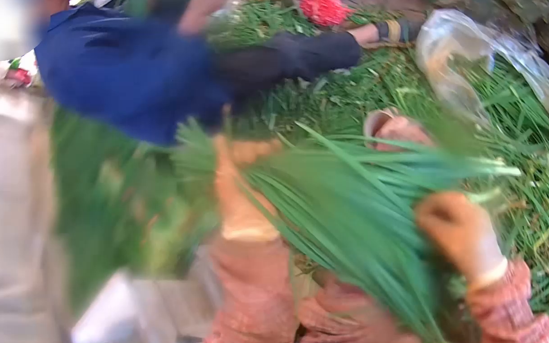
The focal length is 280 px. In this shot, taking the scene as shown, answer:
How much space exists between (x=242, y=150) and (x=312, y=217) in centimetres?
10.6

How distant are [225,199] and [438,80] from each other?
2.260 ft

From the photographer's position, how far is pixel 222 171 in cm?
30.3

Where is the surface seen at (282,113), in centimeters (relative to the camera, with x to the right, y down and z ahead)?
(1.9, -17.5, 82.4)

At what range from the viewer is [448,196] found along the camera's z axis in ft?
0.862

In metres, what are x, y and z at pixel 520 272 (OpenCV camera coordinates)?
(0.254, 0.100, 0.189)

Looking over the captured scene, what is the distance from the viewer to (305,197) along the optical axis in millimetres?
292

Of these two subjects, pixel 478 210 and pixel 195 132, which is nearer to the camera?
pixel 478 210

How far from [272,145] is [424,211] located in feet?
0.613

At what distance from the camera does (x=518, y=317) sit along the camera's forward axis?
0.169 m

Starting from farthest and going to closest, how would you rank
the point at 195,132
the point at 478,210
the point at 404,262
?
the point at 195,132
the point at 404,262
the point at 478,210

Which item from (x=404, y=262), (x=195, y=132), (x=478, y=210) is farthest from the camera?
(x=195, y=132)

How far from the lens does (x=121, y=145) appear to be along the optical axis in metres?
1.005

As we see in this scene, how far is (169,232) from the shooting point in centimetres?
83.8

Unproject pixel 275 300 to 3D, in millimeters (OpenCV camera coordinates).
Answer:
(-3, 140, 280)

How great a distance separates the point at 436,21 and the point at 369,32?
21.7cm

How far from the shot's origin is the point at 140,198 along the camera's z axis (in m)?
0.950

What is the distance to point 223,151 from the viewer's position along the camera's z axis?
1.017 feet

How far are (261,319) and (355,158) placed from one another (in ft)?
0.696

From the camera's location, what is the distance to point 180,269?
891 mm

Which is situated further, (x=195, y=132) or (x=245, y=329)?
(x=195, y=132)

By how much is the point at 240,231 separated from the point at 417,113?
0.627 metres
